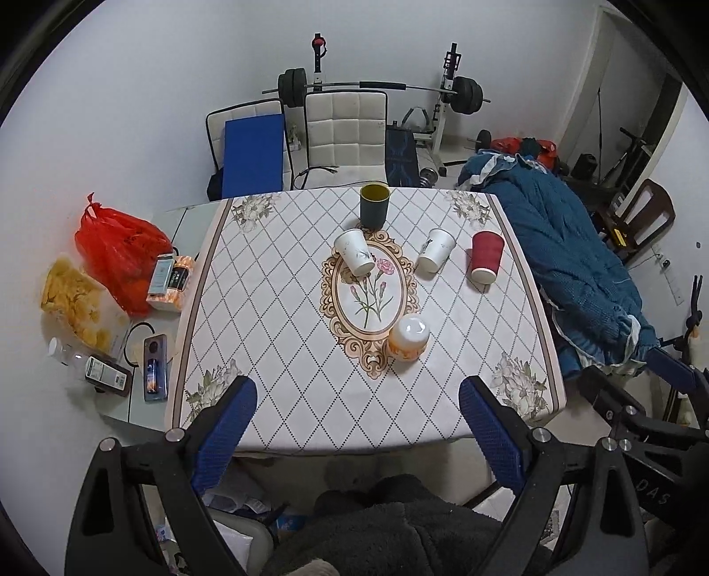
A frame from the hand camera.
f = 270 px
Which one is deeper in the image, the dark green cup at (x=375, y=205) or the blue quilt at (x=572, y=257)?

The blue quilt

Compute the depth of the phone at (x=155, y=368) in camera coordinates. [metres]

0.479 m

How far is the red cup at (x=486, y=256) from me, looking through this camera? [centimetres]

58.0 cm

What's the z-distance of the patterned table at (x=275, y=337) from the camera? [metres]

0.546 m

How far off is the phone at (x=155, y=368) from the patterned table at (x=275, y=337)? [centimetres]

30.7 cm

